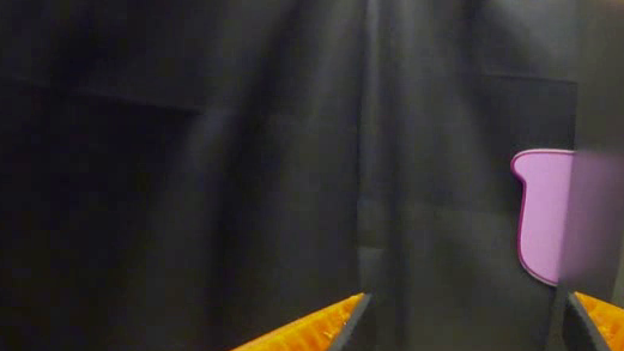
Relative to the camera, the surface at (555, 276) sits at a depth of 56 centimetres.
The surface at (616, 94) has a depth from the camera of 28 centimetres.
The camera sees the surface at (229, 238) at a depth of 43 centimetres.
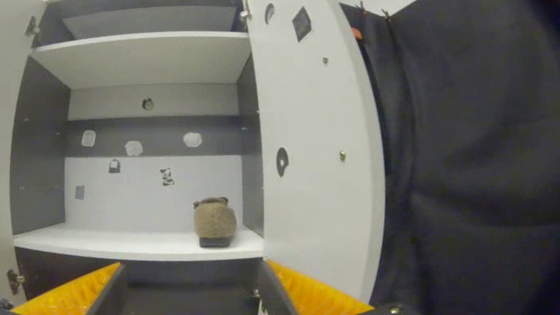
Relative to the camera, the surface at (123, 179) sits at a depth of 58 centimetres.
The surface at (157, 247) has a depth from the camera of 38 centimetres.
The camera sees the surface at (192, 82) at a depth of 67 centimetres.
